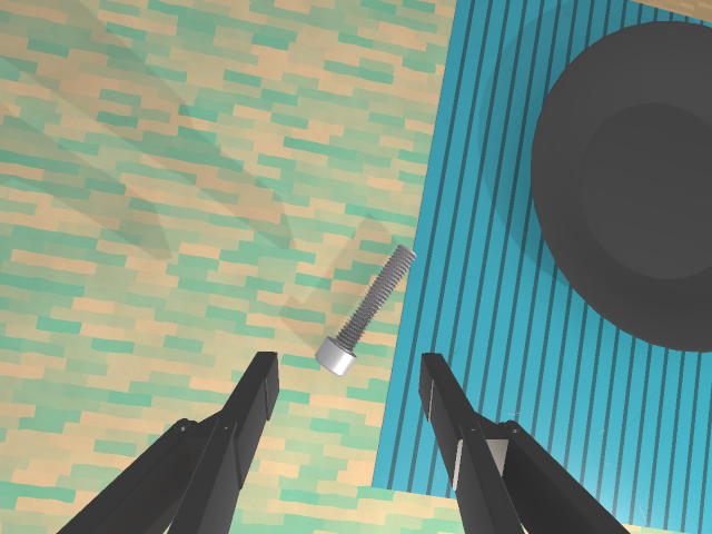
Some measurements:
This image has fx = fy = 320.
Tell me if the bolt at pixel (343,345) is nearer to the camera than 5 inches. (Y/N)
N.

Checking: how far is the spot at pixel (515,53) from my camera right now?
10 inches.

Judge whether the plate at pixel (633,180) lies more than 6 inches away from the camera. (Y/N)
Y.

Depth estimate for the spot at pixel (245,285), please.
9 inches.

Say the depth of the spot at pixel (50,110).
9 inches.

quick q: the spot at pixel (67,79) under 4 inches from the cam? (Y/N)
N.

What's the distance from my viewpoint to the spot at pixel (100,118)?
9 inches.

